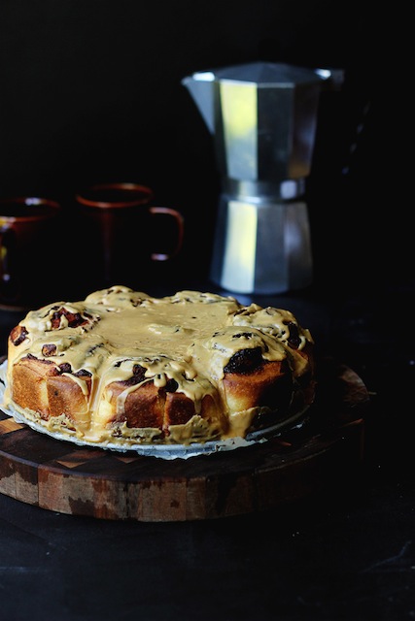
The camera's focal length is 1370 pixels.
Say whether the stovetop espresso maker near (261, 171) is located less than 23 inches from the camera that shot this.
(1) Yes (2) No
(2)
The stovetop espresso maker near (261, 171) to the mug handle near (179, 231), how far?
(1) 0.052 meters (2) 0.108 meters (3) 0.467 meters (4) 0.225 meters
(2)
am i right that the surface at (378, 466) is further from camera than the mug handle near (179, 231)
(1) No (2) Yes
(1)
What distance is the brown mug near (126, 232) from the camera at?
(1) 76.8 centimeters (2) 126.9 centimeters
(2)
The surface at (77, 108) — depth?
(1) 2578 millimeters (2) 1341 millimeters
(2)
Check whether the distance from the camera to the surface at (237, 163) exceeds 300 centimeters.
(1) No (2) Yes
(1)
